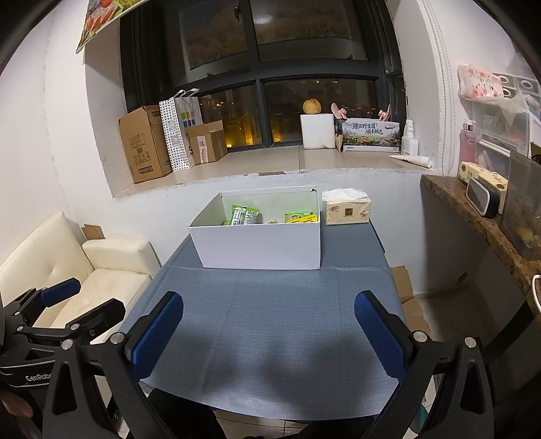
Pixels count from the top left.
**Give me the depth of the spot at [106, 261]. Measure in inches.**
~38.2 in

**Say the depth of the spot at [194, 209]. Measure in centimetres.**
~80.7 cm

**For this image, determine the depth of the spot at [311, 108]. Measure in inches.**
~34.9 in

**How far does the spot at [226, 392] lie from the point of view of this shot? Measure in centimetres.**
~23.9 cm

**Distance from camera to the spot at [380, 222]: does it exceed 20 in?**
yes

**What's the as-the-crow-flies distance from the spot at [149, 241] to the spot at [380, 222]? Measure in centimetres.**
~107.6 cm

